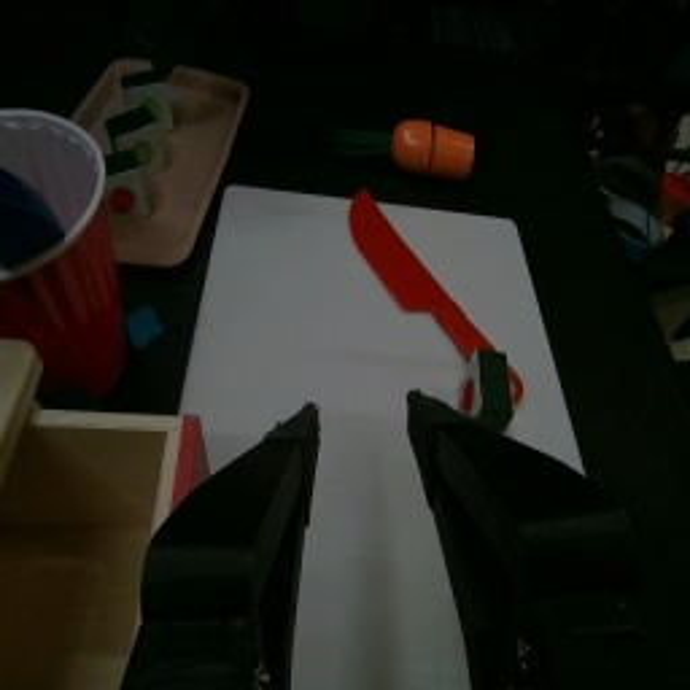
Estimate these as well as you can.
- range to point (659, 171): 27.8 in
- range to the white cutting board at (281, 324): 11.6 in
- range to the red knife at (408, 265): 12.8 in
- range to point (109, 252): 8.6 in
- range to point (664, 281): 24.4 in
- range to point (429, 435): 4.8 in
